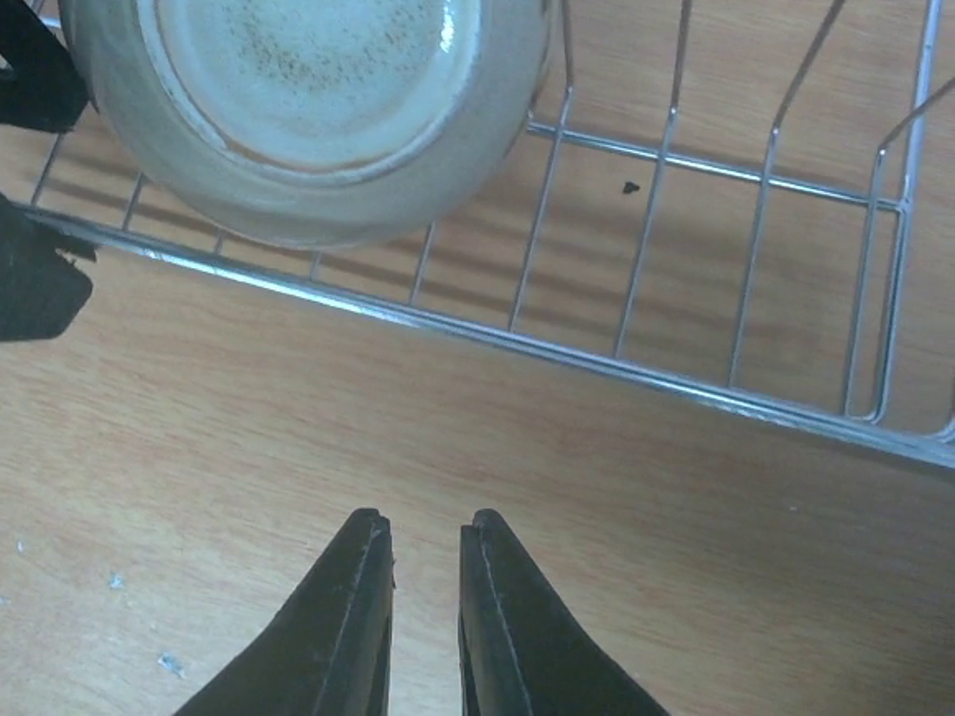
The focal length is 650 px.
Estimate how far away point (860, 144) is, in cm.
21.2
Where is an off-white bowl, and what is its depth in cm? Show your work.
Position in the image: (323, 83)
Opposite edges: (89, 87), (539, 87)
Apparent size = 539 − 89 = 450 px
Real size ≈ 8.3 cm
Distance from the camera = focal length × real size / apparent size = 650 × 8.3 / 450 = 12.0 cm
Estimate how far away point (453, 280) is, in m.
0.211
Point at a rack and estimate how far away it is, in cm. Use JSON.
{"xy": [853, 415], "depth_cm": 19.4}
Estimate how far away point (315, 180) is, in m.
0.119
